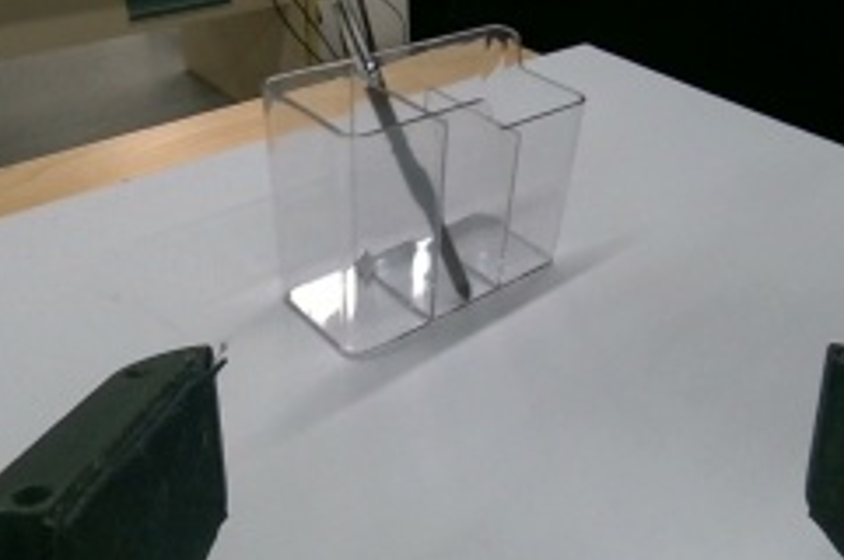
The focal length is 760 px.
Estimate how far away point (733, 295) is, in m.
0.37
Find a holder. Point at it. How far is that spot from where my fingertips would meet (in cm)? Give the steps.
Where the fingertips would meet: pixel (504, 392), depth ≈ 11.4 cm
Holder: pixel (418, 162), depth ≈ 27.9 cm
Forward = object depth − fingertip depth = 27.9 − 11.4 = 16.5 cm
Right of the fingertips ≈ -1.7 cm
Down from the fingertips ≈ -7.3 cm
Total distance = √(forward² + right² + down²) = √(16.5² + (-1.7)² + (-7.3)²) = 18.1 cm
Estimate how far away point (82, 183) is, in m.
0.45
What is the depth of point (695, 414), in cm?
30.5
